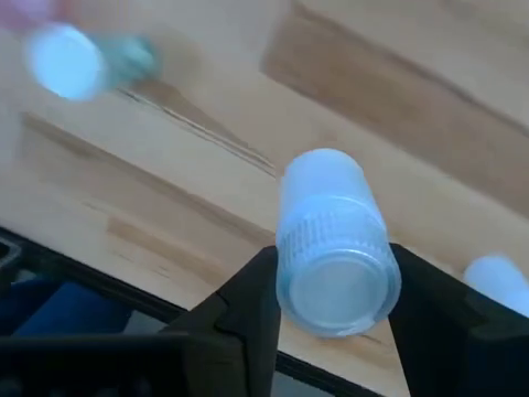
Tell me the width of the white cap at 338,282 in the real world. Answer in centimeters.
I'd estimate 2.9 centimeters.

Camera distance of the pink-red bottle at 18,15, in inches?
It's about 7.6 inches away.

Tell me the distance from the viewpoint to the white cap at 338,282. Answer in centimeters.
Maybe 8.5 centimeters.

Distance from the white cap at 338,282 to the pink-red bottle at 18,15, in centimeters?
Just about 22.9 centimeters.

